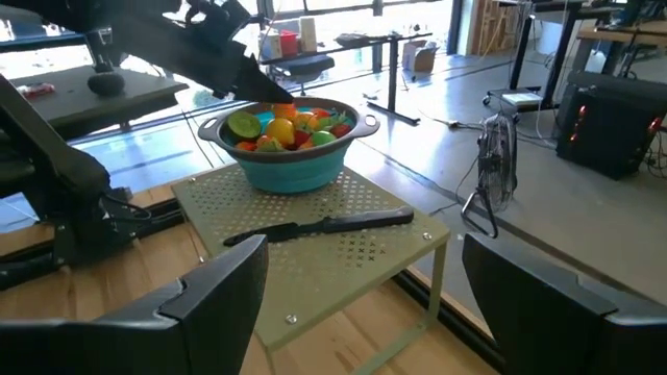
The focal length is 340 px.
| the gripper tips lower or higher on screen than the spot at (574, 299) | Higher. |
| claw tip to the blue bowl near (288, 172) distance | 31 centimetres. |
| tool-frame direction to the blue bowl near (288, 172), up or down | Down. |
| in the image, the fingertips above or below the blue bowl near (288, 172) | Below. |
